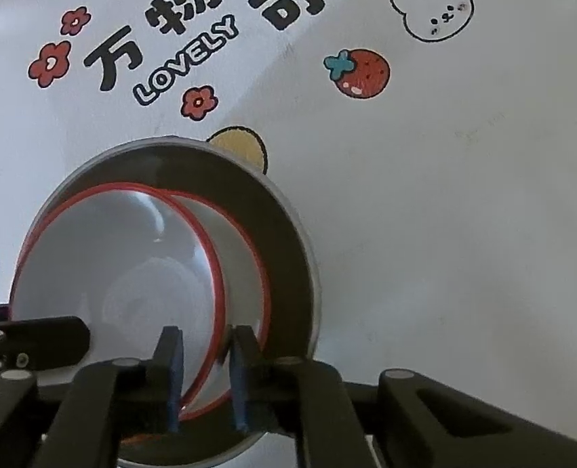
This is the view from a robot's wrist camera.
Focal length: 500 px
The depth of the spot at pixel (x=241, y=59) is 23.7 centimetres.
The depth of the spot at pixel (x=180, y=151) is 17.7 centimetres.
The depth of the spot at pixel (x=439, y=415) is 8.2 centimetres.
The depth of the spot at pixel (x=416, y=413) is 7.7 centimetres.
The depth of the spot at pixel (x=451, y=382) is 19.1 centimetres.
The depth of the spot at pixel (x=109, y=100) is 24.8 centimetres.
